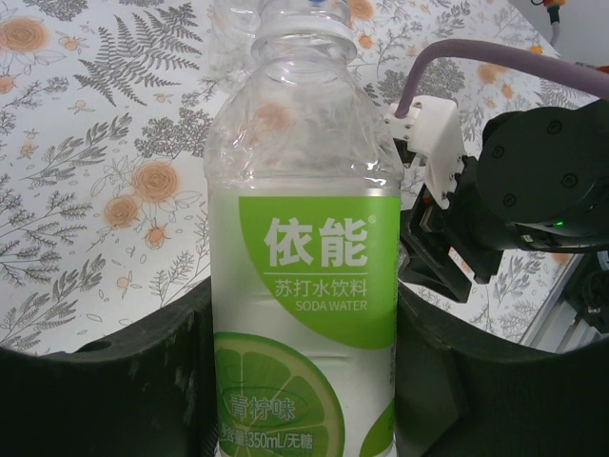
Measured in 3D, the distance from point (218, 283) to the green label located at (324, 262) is 0.030 m.
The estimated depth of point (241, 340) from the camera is 0.095 m.
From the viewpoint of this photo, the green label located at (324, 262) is 0.093 m away.
